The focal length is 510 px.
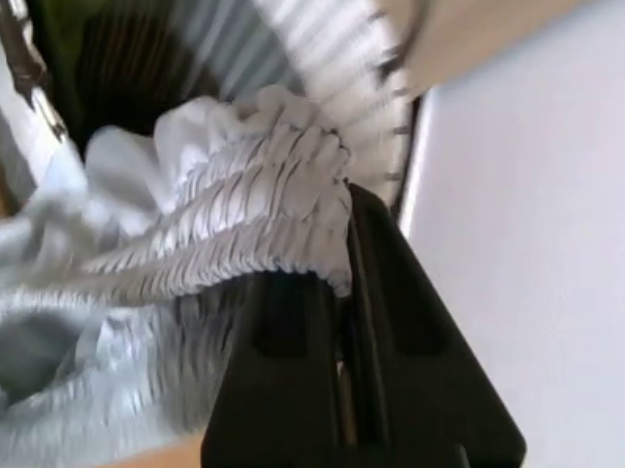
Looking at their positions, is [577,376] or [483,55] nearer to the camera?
[577,376]

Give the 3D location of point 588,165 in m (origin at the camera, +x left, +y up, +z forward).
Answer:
(-0.366, 0.092, 0.693)

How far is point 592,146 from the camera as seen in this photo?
27.52 inches

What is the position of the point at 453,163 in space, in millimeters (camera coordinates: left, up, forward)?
(-251, 127, 926)

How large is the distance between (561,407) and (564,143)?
1.195 ft

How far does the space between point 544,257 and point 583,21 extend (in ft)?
1.268

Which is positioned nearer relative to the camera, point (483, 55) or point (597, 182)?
point (597, 182)

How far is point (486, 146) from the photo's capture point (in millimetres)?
874

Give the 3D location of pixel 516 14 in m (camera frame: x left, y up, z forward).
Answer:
(-0.329, 0.357, 0.831)

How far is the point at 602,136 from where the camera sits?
0.690 metres

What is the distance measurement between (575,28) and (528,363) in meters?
0.522

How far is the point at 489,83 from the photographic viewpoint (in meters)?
0.930

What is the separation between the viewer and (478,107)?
92.8cm

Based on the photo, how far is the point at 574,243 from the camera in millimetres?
666

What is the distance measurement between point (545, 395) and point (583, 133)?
0.359 meters

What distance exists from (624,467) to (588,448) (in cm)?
3.8

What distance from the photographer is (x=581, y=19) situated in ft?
2.599

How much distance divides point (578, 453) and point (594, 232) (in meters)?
0.260

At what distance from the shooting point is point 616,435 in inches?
21.30

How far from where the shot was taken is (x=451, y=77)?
3.271ft
